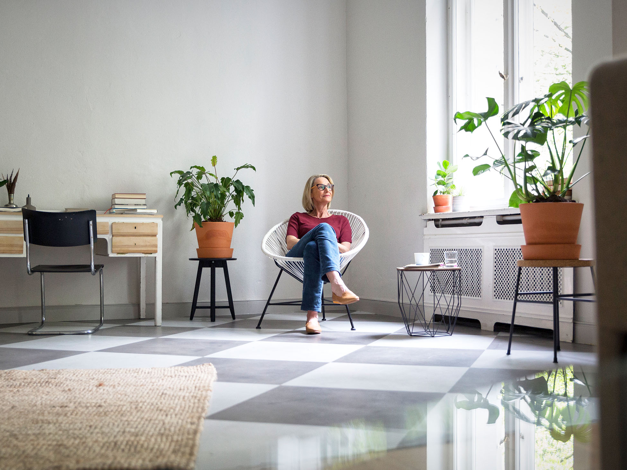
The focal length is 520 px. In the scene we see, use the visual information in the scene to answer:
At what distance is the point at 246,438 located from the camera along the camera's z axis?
124cm

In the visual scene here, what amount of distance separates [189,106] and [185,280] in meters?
1.37

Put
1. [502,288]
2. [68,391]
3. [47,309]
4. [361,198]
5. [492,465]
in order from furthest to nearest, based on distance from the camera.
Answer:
[361,198] → [47,309] → [502,288] → [68,391] → [492,465]

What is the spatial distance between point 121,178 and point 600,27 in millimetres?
3192

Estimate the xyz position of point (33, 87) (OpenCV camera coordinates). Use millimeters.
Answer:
(-2008, -1059, 3720)

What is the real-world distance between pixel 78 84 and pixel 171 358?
2496 mm

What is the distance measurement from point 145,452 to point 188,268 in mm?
3070

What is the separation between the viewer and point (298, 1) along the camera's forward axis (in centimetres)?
446

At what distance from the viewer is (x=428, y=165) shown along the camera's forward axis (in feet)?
12.0

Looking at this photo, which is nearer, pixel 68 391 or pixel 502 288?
pixel 68 391

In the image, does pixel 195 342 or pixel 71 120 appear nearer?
pixel 195 342

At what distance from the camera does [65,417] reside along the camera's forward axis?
136 cm

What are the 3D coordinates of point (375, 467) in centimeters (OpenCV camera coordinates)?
(12, 47, 106)

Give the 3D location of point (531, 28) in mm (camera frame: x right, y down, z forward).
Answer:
(1342, -1268, 3213)

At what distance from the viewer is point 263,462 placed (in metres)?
1.09

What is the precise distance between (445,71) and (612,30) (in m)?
1.41

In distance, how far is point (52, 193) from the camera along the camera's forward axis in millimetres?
3724

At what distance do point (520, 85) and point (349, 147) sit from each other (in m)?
1.66

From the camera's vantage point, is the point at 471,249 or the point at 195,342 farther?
the point at 471,249

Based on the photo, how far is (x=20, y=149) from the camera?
144 inches

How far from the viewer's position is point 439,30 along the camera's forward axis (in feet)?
12.4

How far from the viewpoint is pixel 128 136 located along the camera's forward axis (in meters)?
3.93

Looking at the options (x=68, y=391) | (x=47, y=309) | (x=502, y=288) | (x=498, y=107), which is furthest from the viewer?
(x=47, y=309)
